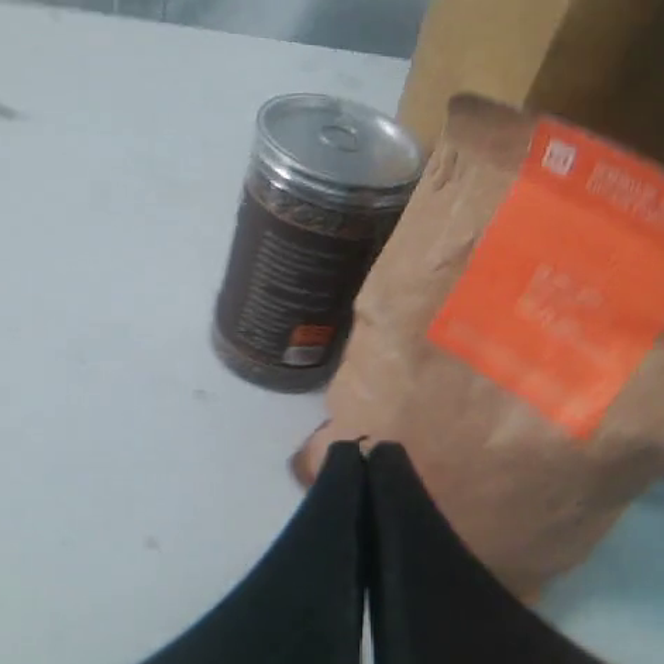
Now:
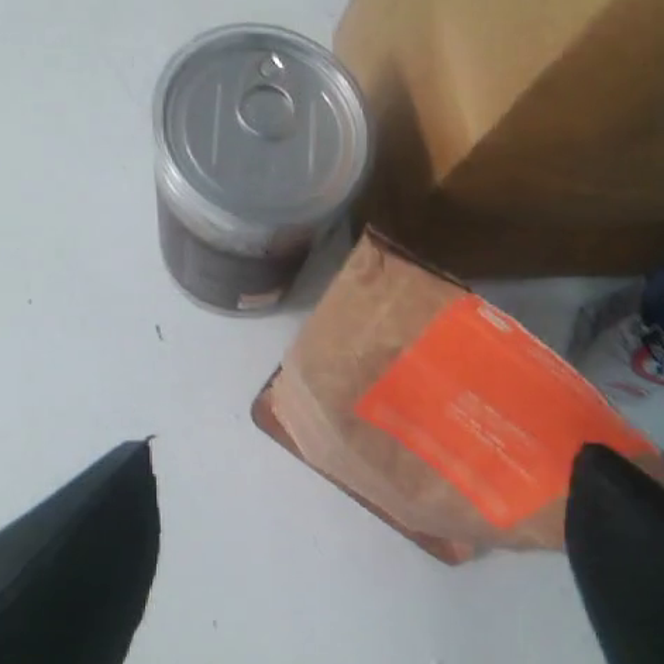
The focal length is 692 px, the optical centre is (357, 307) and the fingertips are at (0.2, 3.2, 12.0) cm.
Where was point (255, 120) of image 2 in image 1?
[333, 140]
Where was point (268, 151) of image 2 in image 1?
[345, 156]
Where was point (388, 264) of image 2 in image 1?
[460, 158]
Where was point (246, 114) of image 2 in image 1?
[326, 136]
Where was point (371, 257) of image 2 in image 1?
[446, 156]
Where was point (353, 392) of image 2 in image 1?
[429, 310]
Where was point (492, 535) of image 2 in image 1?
[572, 453]
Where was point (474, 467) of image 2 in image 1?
[551, 369]
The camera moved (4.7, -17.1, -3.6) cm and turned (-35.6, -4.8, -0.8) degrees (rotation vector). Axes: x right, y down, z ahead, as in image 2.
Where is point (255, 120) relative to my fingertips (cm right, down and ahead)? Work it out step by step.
Match in image 1: (333, 140)
Lens distortion: small
With the camera's turn undone = (333, 140) rotated by (35.6, 4.8, 0.8) degrees = (403, -495)
Parallax in y = -495 - 120 = -615 px
Pixels from centre = -495 - 307 = -802 px
Depth = (focal length × move down - pixels from centre × move ahead) / parallax = (692 × (-17.1) - (-802) × (-3.6)) / (-615) = (-11833.2 - 2887.2) / (-615) = -14720.4 / (-615) = 23.9 cm
Right of the camera = (x - centre x) × depth / focal length = (255 - 357) × 23.9 / 692 = -3.5 cm
Down from the camera = (y - centre y) × depth / focal length = (120 - 307) × 23.9 / 692 = -6.5 cm
From the fingertips = (right, down, depth) - fingertips = (-3.5, -6.5, 23.9) - (0.2, 3.2, 12.0) = (-3.7, -9.7, 11.9) cm
Would closing now pinch that exact spot? no
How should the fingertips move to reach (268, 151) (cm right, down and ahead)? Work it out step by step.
Match in image 1: (345, 156)
Lens distortion: small
With the camera's turn undone = (345, 156) rotated by (35.6, 4.8, 0.8) degrees = (420, -461)
Parallax in y = -461 - 151 = -612 px
Pixels from centre = -461 - 307 = -768 px
Depth = (focal length × move down - pixels from centre × move ahead) / parallax = (692 × (-17.1) - (-768) × (-3.6)) / (-612) = (-11833.2 - 2764.8) / (-612) = -14598 / (-612) = 23.9 cm
Right of the camera = (x - centre x) × depth / focal length = (268 - 357) × 23.9 / 692 = -3.1 cm
Down from the camera = (y - centre y) × depth / focal length = (151 - 307) × 23.9 / 692 = -5.4 cm
From the fingertips = (right, down, depth) - fingertips = (-3.1, -5.4, 23.9) - (0.2, 3.2, 12.0) = (-3.3, -8.6, 11.9) cm
Would closing now pinch that exact spot? no
